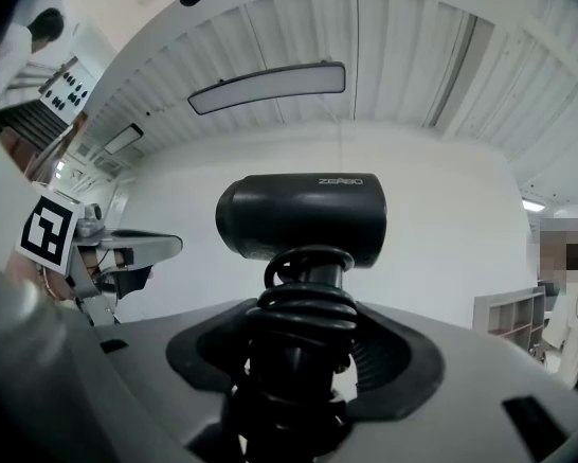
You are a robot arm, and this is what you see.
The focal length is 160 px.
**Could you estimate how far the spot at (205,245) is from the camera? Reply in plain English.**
Looks like 126 centimeters.

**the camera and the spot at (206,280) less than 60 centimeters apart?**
No

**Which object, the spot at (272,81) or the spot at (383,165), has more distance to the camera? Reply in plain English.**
The spot at (383,165) is further.

